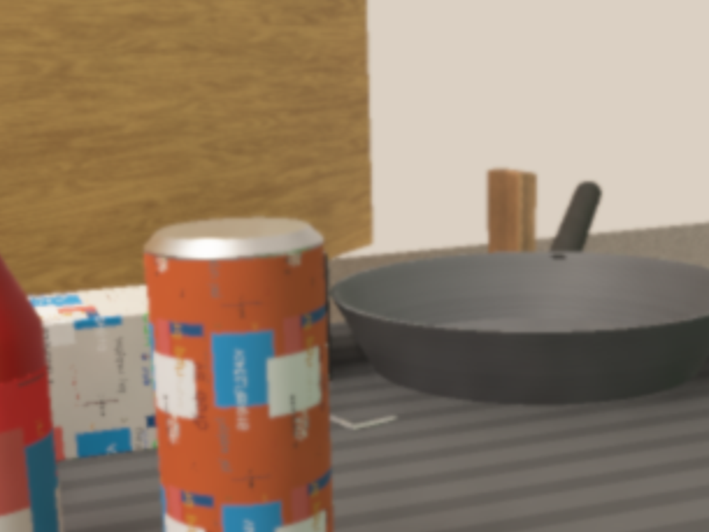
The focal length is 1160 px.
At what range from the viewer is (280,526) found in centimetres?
33.3

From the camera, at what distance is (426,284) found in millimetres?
789

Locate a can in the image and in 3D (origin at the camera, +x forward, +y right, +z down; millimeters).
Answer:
(245, 442), at (326, -31, 50)

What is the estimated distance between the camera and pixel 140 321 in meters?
0.544

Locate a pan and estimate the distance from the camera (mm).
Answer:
(540, 303), 796 mm

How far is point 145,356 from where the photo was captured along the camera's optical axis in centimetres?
54.7

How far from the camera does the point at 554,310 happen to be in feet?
2.600

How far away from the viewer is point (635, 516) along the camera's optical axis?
460mm

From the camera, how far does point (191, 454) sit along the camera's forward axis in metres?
0.330

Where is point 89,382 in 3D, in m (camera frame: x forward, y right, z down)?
(0.540, -0.125, 0.055)

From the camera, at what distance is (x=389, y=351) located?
637mm
